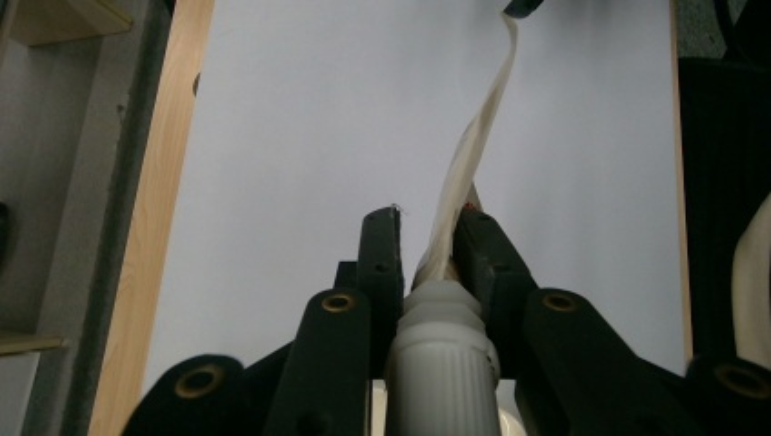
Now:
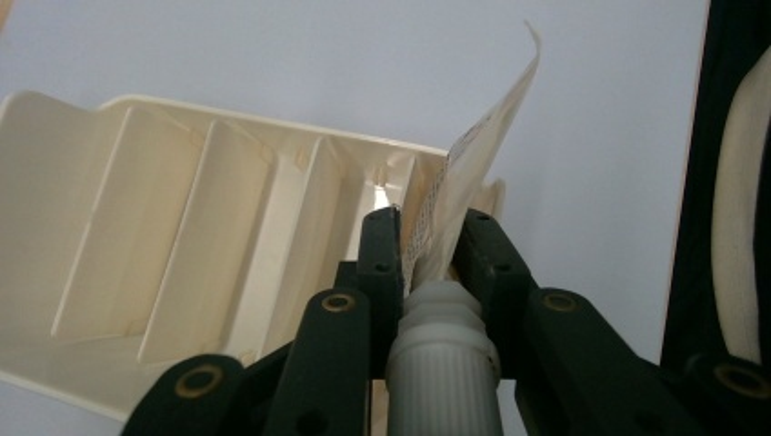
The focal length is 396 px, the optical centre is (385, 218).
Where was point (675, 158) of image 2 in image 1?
[679, 359]
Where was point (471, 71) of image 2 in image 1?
hidden
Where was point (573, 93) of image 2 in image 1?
hidden
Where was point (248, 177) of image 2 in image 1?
hidden
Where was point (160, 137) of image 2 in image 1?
hidden
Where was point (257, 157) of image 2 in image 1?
hidden
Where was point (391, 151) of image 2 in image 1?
hidden
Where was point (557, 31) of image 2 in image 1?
[563, 257]
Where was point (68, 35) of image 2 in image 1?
[203, 292]
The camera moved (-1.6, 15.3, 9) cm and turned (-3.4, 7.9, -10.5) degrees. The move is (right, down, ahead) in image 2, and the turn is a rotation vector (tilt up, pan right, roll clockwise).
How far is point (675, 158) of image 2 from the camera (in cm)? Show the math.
Match in image 1: (679, 359)
Lens distortion: small
With the camera's turn undone = (679, 359) rotated by (3.4, -7.9, 10.5) degrees = (572, 364)
Shift in y = 364 − 158 = 206 px
Pixels from centre = 364 − 218 = 146 px
Depth = (focal length × move down − pixels from centre × move ahead) / shift = (396 × 15.3 − 146 × 9) / 206 = (6058.8 − 1314) / 206 = 4744.8 / 206 = 23.0 cm
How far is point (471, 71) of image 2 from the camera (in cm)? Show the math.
Match in image 1: hidden, so can't triangulate
Depth by eye ≈ 25.2 cm
